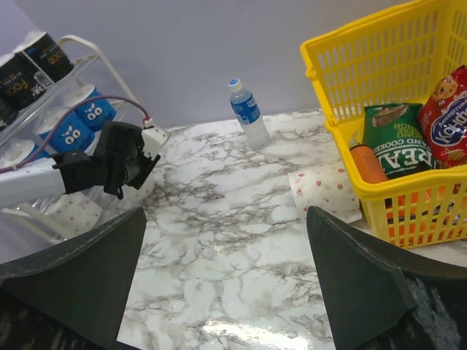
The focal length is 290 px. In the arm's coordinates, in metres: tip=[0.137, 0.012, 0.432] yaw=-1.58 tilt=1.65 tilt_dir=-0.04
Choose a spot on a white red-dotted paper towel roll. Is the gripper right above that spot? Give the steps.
White red-dotted paper towel roll: pixel (322, 186)
Where the gripper would land: below the image
Gap right in the image ≈ 0.057 m
Gap up in the image ≈ 0.278 m
Image right, in the arm's axes = (cos(yaw), sin(yaw)) = (cos(-1.58), sin(-1.58)) = (-0.009, -1.000)
Image up, in the arm's axes = (-sin(yaw), cos(yaw)) = (1.000, -0.009)
Move = gap right × image right + gap up × image up = 0.057 × (-0.009, -1.000) + 0.278 × (1.000, -0.009) = (0.277, -0.060) m
Target = tip + move = (0.137, 0.012) + (0.277, -0.060) = (0.414, -0.048) m
Distance to move = √(0.277² + (-0.060)²) = 0.283 m
Lined up (within 0.02 m)? 0.283 ≥ 0.02, so no
